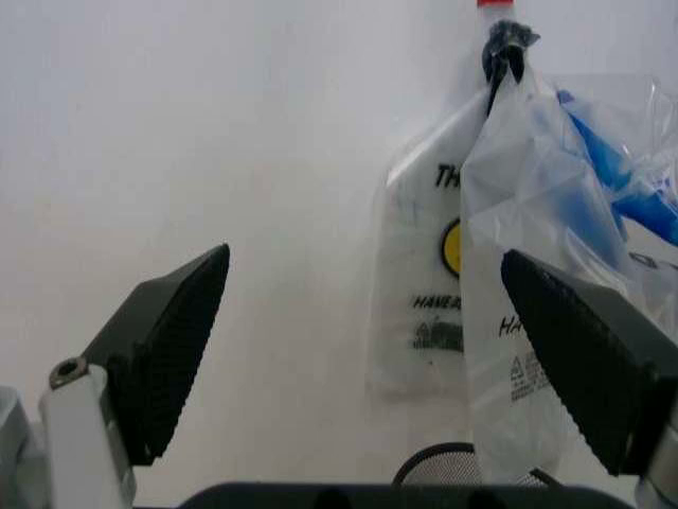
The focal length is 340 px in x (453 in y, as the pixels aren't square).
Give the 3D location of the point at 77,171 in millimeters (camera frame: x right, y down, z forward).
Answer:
(-355, -89, 472)

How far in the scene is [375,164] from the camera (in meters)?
0.499

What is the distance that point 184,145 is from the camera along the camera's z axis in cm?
47.7

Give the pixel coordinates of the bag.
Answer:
(530, 212)

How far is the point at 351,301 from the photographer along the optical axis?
0.534 metres

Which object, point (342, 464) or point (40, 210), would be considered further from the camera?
point (342, 464)

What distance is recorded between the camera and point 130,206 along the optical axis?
0.486 meters

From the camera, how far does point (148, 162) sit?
477mm

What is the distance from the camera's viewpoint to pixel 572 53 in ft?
1.603

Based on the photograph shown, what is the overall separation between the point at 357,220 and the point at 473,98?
0.685ft

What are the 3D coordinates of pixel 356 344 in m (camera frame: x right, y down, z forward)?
(0.033, 0.103, 0.548)

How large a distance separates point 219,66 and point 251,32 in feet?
0.178

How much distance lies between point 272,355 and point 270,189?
0.195 metres

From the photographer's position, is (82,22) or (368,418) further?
(368,418)

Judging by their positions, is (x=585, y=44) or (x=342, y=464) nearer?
(x=585, y=44)

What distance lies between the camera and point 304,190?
0.499 metres

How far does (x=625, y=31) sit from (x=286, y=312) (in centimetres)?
57.6

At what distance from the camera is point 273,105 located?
47.5cm
